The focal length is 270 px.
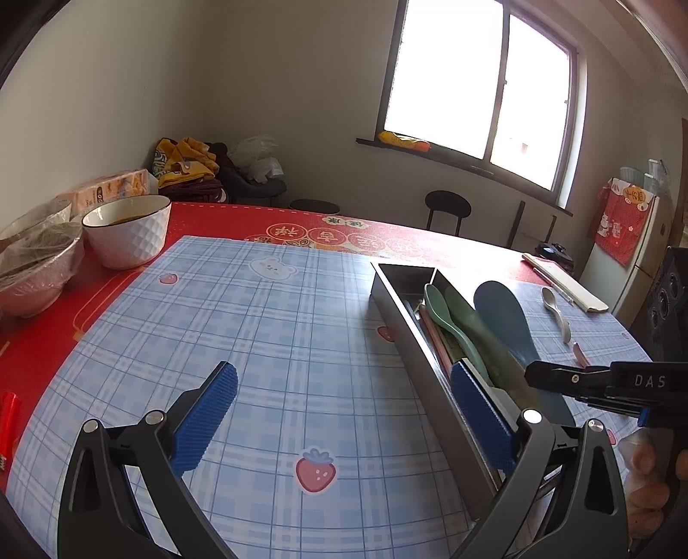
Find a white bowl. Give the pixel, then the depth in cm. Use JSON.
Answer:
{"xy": [129, 237], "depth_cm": 24.7}

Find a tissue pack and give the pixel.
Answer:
(116,189)

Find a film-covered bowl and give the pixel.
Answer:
[35, 262]

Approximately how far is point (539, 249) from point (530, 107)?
97.5 cm

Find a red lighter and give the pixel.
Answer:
(9,413)

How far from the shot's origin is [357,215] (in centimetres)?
129.9

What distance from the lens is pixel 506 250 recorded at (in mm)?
630

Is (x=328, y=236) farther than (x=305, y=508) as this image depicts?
Yes

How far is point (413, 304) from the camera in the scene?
0.313m

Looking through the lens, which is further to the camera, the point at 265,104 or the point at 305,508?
the point at 265,104

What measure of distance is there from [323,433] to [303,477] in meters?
0.037

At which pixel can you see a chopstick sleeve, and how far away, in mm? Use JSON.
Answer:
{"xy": [553, 278], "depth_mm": 488}

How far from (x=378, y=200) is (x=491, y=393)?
4.206 ft

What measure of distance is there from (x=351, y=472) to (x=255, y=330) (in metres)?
0.152

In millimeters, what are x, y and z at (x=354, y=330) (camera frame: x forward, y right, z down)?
(259, 13, 44)

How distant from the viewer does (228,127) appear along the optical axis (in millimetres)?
1039

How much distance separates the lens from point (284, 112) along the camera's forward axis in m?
1.035

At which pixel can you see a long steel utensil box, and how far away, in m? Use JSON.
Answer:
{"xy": [400, 318], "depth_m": 0.236}

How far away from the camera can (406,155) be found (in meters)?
1.162

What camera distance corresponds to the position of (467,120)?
1.179 meters

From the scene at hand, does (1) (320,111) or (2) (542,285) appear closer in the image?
(2) (542,285)

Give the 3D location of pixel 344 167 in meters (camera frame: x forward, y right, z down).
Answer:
(1.183, 0.012, -0.568)

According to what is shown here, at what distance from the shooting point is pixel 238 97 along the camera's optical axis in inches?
38.26
